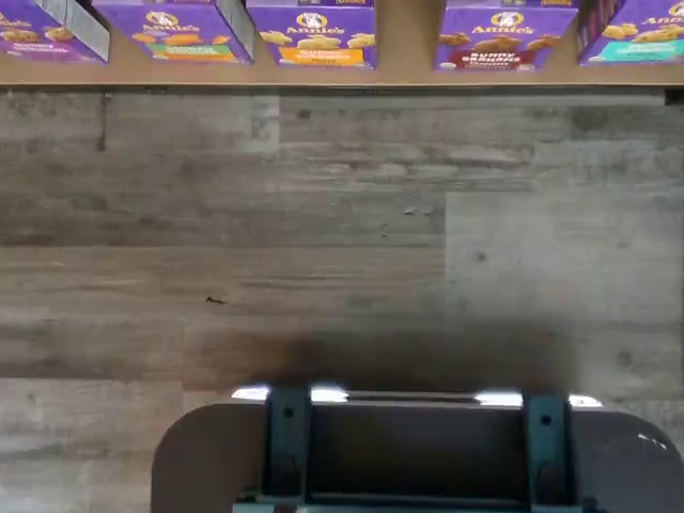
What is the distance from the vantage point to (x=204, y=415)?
61.6 centimetres

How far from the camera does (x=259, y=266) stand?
95.6 cm

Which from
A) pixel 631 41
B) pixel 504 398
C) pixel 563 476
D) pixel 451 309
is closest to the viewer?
pixel 563 476

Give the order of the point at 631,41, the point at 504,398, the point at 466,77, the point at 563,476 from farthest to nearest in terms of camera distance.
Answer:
the point at 466,77, the point at 631,41, the point at 504,398, the point at 563,476

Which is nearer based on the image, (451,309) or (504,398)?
(504,398)

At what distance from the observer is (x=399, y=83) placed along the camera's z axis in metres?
0.883

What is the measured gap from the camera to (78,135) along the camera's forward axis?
97.8 centimetres

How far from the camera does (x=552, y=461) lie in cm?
57.8

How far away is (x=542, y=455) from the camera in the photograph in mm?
578

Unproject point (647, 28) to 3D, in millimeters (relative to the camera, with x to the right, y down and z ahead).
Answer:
(341, -277, 748)

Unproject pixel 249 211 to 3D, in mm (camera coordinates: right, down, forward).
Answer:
(-152, -85, 959)

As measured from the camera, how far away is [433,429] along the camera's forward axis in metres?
0.603

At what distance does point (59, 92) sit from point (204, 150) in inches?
9.46

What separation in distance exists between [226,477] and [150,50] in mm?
552

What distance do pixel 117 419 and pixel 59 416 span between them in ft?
0.289

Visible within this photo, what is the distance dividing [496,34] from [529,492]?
49.5 cm

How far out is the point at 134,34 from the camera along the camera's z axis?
2.576 feet

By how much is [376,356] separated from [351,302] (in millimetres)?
87

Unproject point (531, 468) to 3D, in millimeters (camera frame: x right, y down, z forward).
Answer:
(160, 177, 574)

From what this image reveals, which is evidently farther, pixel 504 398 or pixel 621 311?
pixel 621 311

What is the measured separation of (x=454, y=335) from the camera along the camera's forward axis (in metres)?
0.936

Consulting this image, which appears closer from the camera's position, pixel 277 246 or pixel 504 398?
pixel 504 398
